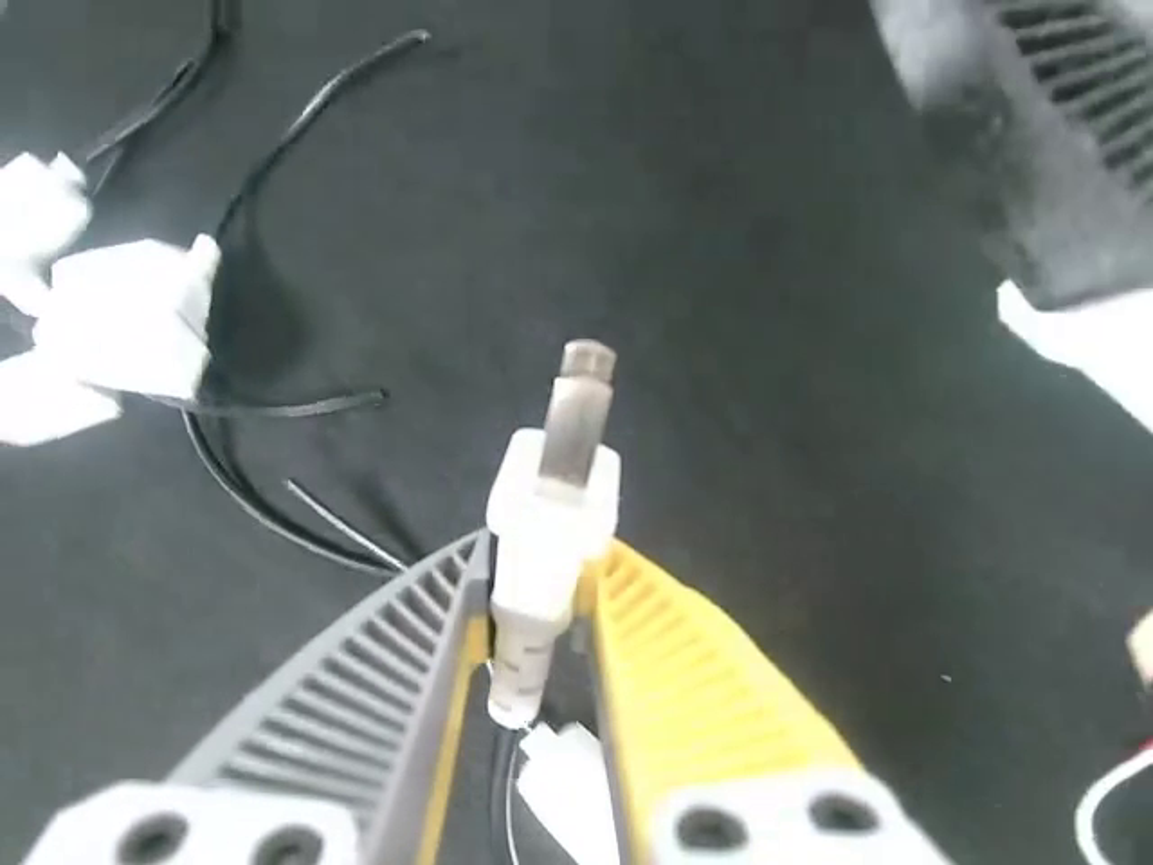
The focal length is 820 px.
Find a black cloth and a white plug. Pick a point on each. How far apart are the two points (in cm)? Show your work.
Black cloth: pixel (690, 184), depth ≈ 29.5 cm
White plug: pixel (553, 494), depth ≈ 12.3 cm
Gap across the image ≈ 10.8 cm
Depth gap = 29.5 - 12.3 = 17.2 cm
Total distance = √(gap across the image² + depth gap²) = √(10.8² + 17.2²) = 20.3 cm
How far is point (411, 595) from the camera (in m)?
0.112
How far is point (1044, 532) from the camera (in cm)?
27.2
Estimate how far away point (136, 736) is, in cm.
32.6
